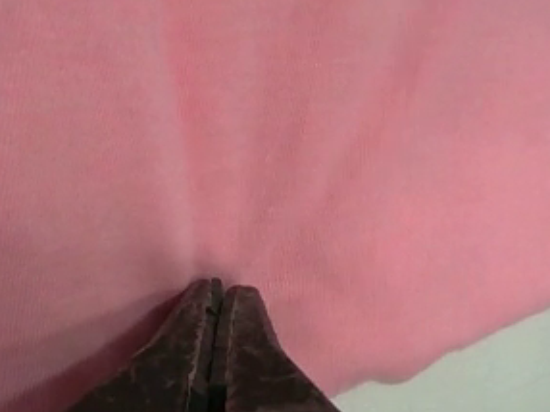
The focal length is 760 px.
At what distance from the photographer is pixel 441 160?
0.18 m

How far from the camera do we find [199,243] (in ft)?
0.47

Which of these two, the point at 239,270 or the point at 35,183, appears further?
the point at 239,270

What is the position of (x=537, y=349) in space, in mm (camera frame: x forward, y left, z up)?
(235, -81, -44)

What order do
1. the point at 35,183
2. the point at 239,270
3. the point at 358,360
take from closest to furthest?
the point at 35,183 < the point at 239,270 < the point at 358,360

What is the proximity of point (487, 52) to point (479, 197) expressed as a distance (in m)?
0.04

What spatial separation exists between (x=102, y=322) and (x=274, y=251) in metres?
0.04

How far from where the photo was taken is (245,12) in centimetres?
14.1

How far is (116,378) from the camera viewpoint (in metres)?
0.10

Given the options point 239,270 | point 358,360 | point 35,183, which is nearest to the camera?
point 35,183

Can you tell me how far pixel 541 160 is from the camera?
0.684ft

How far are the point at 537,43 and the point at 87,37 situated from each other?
0.416ft

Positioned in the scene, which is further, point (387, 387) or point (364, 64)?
point (387, 387)

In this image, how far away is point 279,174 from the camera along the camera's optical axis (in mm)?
153

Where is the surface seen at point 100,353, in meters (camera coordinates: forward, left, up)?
(0.130, 0.030, -0.025)

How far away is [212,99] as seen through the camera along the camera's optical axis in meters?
0.14

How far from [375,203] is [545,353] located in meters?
0.10

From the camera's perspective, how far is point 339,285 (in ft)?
0.55

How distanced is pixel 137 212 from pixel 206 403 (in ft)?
0.16

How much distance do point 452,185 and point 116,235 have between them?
9.3cm

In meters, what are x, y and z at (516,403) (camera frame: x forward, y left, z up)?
(0.236, -0.075, -0.061)

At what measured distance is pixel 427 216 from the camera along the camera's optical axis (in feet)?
0.60

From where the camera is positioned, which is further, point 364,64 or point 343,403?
point 343,403
